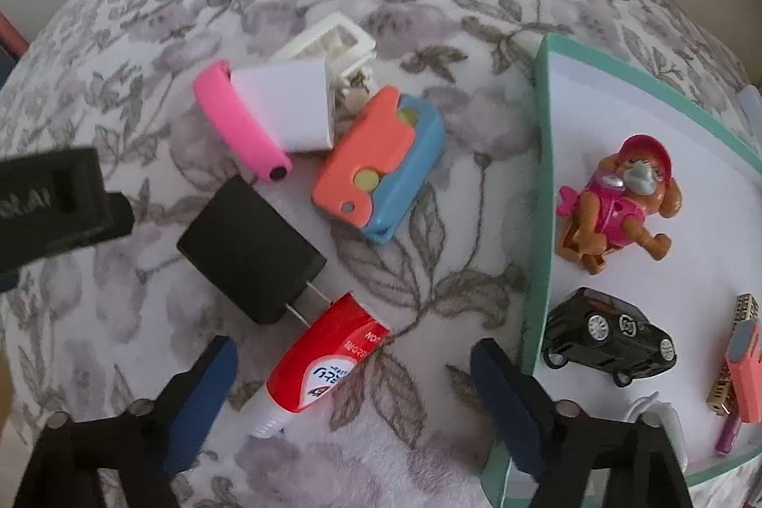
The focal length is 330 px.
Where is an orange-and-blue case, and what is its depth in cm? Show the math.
Location: (377, 165)
Endpoints: (342, 137), (422, 184)
Size in the image = √((422 - 342)² + (184 - 137)²) = 93 px
Physical size ≈ 4.0 cm
Distance from the camera = focal length · physical size / size in the image = 330 · 4.0 / 93 = 14.2 cm
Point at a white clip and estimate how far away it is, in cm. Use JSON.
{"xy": [339, 41], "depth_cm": 14.9}
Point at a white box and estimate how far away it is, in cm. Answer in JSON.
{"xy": [287, 106], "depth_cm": 12.4}
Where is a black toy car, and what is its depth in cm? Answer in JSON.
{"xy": [608, 336], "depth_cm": 9.1}
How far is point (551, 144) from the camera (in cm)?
11.5
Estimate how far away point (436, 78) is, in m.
0.16
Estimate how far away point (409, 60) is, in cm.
16.6
